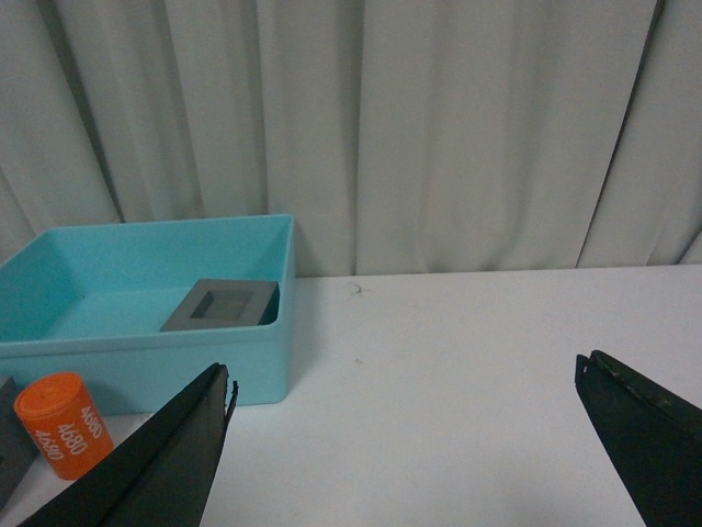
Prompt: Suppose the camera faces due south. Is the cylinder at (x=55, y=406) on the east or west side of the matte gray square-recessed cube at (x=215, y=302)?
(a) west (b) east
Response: (b)

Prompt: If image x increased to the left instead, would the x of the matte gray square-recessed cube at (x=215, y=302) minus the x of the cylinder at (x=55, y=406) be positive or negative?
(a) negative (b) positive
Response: (a)

